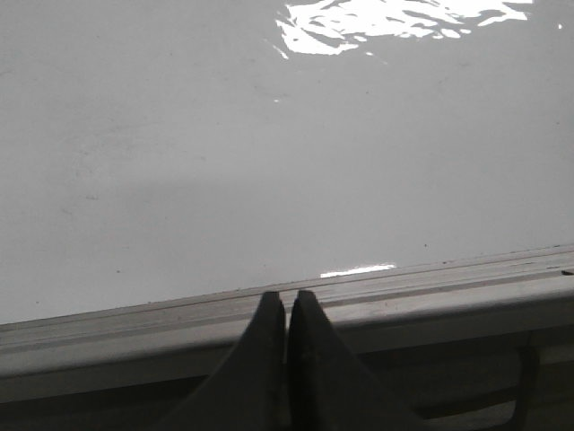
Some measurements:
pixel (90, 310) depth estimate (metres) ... 0.19
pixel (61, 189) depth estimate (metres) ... 0.20
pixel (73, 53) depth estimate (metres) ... 0.20
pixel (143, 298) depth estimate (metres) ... 0.19
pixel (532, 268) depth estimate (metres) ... 0.18
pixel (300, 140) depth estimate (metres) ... 0.19
